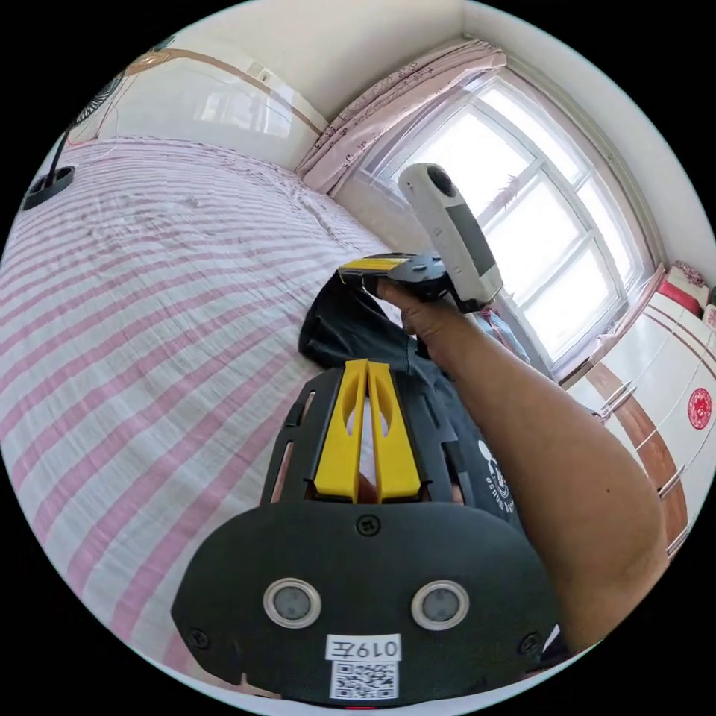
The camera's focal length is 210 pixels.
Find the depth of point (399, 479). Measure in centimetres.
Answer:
~6.3 cm
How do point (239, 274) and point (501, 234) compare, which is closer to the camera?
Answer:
Point (239, 274)
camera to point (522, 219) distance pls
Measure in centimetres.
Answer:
~137.0 cm
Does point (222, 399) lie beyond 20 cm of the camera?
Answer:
No
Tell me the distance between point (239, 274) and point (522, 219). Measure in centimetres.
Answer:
~239.4 cm
